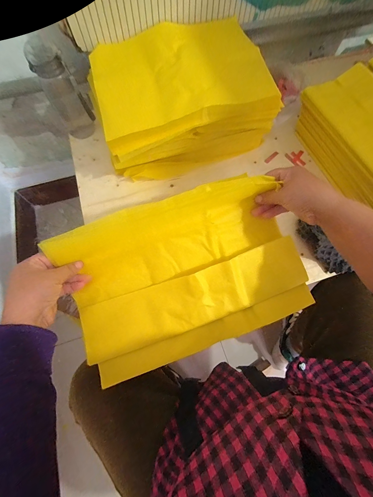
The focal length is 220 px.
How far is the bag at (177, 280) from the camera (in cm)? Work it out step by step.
Opposite edges: (80, 321), (292, 239)
Physical span ≈ 35.5 cm
Apparent span = √((292 − 80)² + (321 − 239)²) = 227 px
Distance = focal length × physical span ÷ apparent span = 220 × 35.5 ÷ 227 = 34.4 cm
